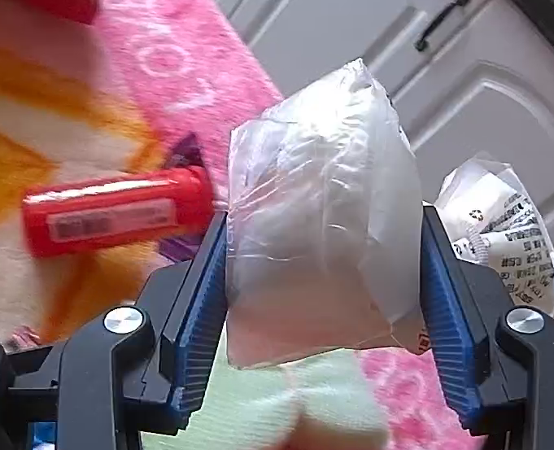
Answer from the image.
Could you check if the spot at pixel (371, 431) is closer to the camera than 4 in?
no
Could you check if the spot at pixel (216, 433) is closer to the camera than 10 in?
yes
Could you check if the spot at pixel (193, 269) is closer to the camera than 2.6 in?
no
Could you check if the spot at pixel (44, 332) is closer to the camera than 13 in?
yes
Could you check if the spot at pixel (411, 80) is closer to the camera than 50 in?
yes
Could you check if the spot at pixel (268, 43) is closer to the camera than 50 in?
yes
